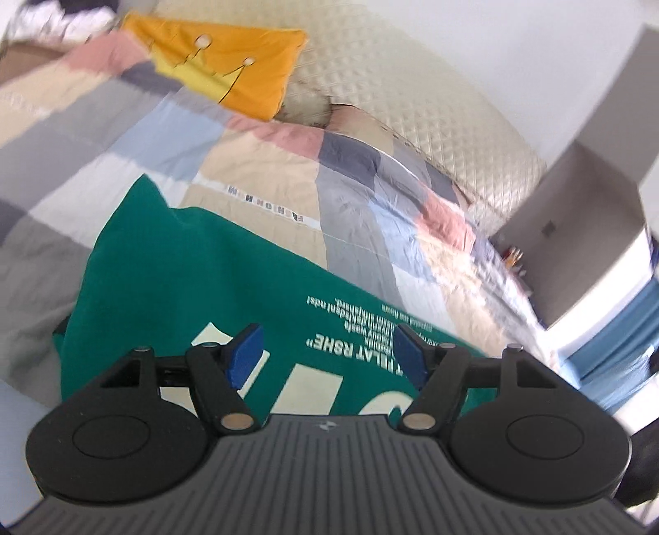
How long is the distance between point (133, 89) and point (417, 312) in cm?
77.4

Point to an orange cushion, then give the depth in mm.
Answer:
(231, 69), 739 mm

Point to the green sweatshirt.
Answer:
[197,280]

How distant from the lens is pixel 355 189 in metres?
0.768

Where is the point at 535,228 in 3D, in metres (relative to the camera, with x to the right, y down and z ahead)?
(1.147, -0.167, 1.447)

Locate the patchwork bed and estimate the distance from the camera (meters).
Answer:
(255, 193), 0.529 meters

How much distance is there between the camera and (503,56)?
94.5 centimetres

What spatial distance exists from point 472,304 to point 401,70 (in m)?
0.826

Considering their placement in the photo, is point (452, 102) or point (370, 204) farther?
point (452, 102)

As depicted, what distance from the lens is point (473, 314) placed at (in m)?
0.714

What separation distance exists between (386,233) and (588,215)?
144.6 cm

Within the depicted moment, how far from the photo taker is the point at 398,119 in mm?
1040

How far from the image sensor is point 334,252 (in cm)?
53.0

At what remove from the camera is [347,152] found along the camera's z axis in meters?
0.793

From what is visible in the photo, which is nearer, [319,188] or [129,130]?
[129,130]

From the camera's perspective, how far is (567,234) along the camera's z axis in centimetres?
138.2

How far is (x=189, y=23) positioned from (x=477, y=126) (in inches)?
44.76

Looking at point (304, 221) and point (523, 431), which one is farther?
point (304, 221)

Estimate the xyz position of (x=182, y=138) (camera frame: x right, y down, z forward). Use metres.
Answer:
(-0.281, -0.229, 0.510)

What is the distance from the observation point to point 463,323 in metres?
0.658
